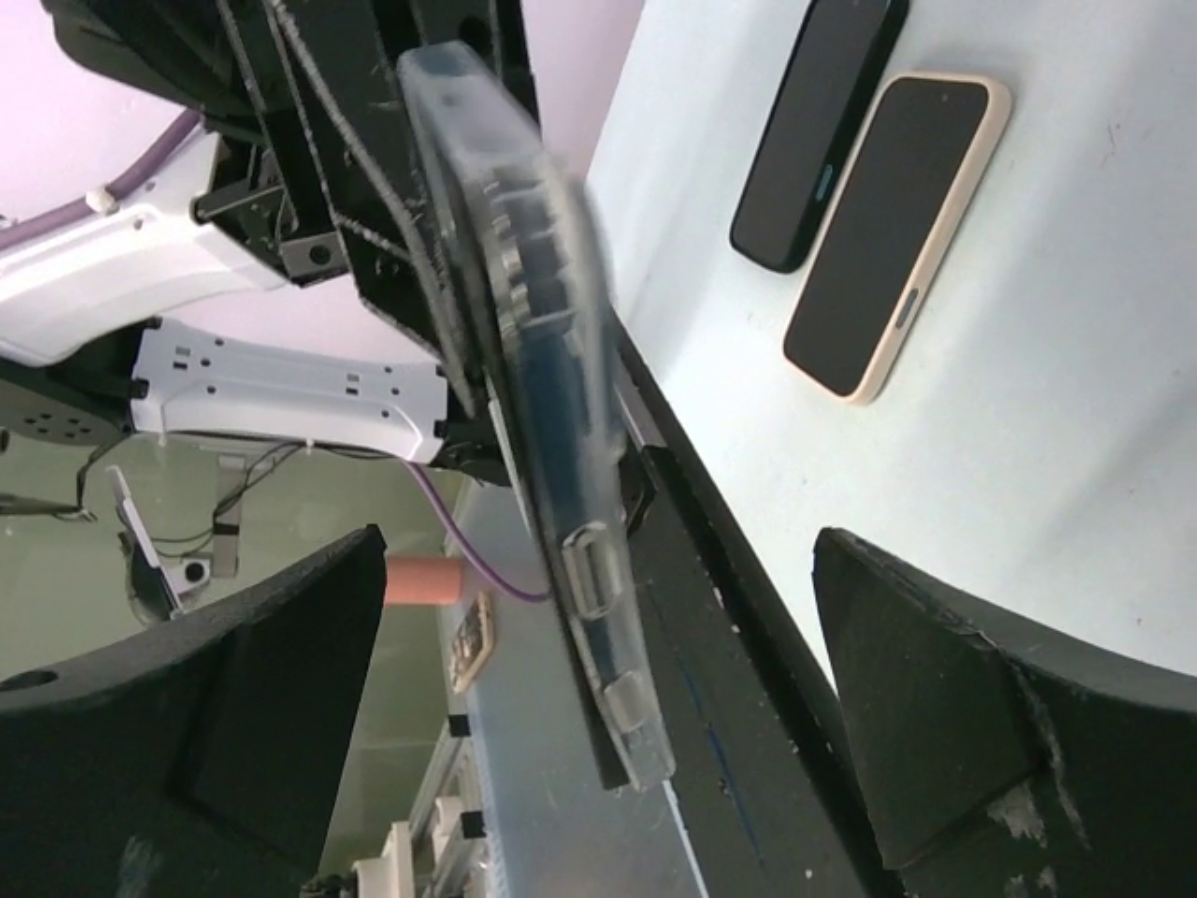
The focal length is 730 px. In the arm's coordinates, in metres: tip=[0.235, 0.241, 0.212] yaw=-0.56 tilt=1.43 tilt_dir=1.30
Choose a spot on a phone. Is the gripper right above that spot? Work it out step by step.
Phone: at (932, 131)
Spot straight below the gripper: (1163, 599)
Gap right in the picture ≈ -0.031 m
Gap up in the picture ≈ 0.210 m
Picture right, in the arm's axes = (cos(yaw), sin(yaw)) = (cos(-0.56), sin(-0.56)) = (0.847, -0.531)
Picture up, in the arm's axes = (-sin(yaw), cos(yaw)) = (0.531, 0.847)
Move = gap right · picture right + gap up · picture up = -0.031 · (0.847, -0.531) + 0.210 · (0.531, 0.847) = (0.085, 0.194) m
Goal = tip + move = (0.235, 0.241) + (0.085, 0.194) = (0.320, 0.435) m
Length of the move = √(0.085² + 0.194²) = 0.212 m
Lined up (within 0.02 m)? 0.212 ≥ 0.02, so no
